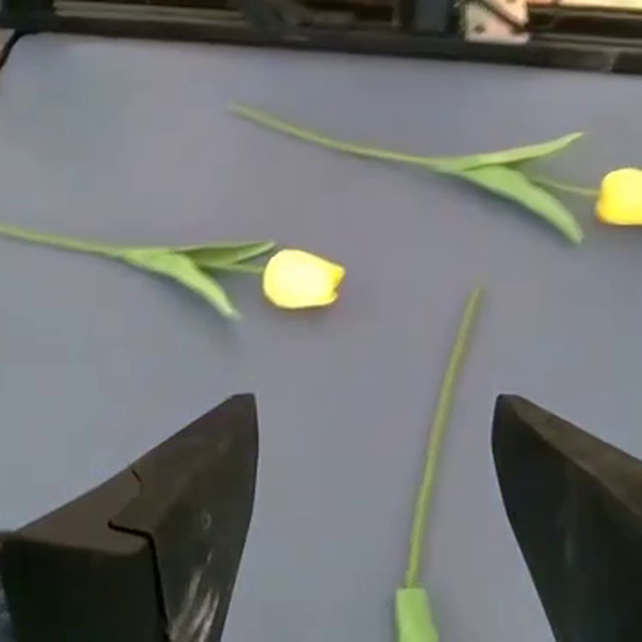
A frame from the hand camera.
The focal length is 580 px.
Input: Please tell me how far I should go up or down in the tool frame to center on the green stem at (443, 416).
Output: Move 10.2 centimeters down.
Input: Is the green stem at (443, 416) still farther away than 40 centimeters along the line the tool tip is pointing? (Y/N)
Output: N
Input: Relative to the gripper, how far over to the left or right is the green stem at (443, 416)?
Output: 5.3 centimeters right, more or less.
